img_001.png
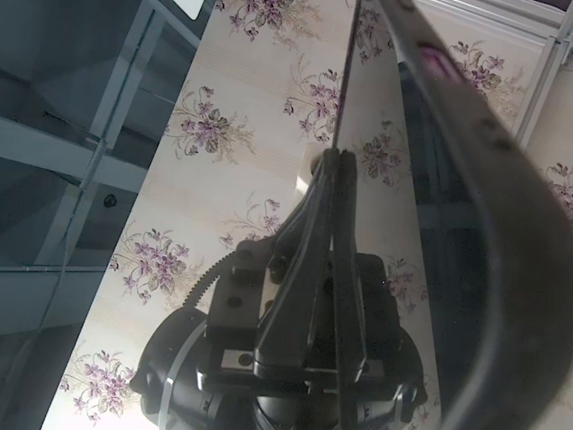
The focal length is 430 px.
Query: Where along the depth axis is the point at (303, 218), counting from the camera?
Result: 194 millimeters
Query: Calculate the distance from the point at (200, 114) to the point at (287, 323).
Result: 659 millimeters
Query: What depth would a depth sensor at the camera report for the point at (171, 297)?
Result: 768 millimeters
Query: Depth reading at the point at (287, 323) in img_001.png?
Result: 177 millimeters
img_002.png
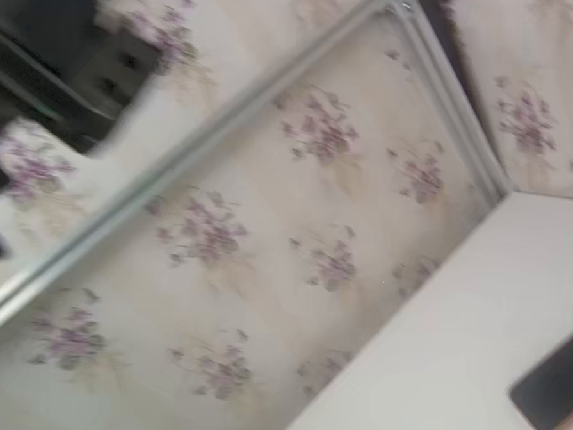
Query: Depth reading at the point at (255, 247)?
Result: 694 millimeters
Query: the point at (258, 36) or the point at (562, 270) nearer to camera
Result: The point at (562, 270)
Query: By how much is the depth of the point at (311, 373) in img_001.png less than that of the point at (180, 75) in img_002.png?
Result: 447 millimeters
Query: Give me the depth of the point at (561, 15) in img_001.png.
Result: 569 millimeters
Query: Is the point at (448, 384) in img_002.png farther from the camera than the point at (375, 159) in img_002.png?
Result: No
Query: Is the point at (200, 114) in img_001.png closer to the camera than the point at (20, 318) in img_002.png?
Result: No
